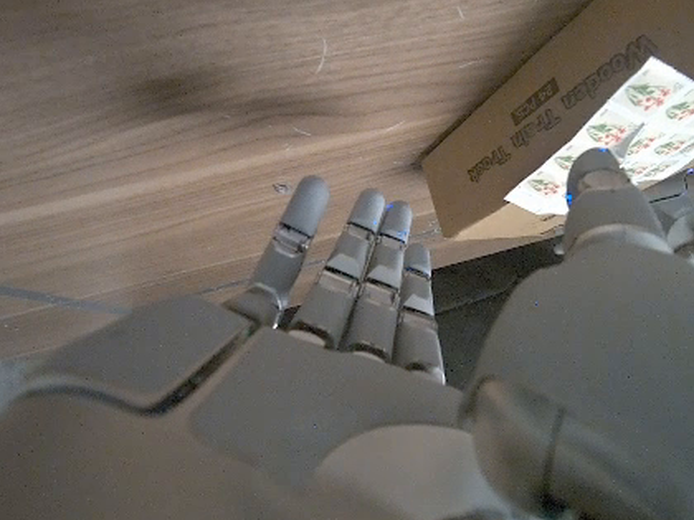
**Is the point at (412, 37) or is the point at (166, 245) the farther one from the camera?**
The point at (166, 245)

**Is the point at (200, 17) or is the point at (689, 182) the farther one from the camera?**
The point at (689, 182)

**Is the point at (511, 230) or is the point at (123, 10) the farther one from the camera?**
The point at (511, 230)

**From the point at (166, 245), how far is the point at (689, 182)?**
About 53 cm

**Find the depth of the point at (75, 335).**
About 54 cm

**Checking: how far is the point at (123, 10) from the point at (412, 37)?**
About 12 cm

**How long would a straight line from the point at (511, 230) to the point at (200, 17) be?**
About 23 cm

